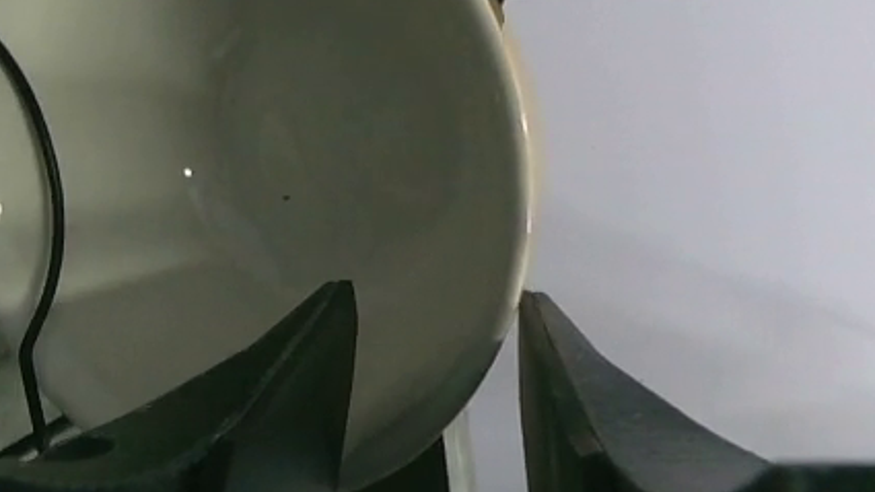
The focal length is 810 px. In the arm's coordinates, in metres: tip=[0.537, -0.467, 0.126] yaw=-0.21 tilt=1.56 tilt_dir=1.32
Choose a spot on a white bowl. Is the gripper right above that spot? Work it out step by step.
White bowl: pixel (258, 48)
Going straight down, the gripper lands at: (414, 307)
Gap right in the picture ≈ -0.028 m
Gap up in the picture ≈ 0.048 m
Picture right, in the arm's axes = (cos(yaw), sin(yaw)) = (cos(-0.21), sin(-0.21)) = (0.978, -0.208)
Picture up, in the arm's axes = (-sin(yaw), cos(yaw)) = (0.208, 0.978)
Move = gap right × picture right + gap up × picture up = -0.028 × (0.978, -0.208) + 0.048 × (0.208, 0.978) = (-0.017, 0.053) m
New position = tip + move = (0.537, -0.467) + (-0.017, 0.053) = (0.520, -0.414) m
Distance to move = √((-0.017)² + 0.053²) = 0.056 m
Lined up (within 0.02 m)? 0.056 ≥ 0.02, so no
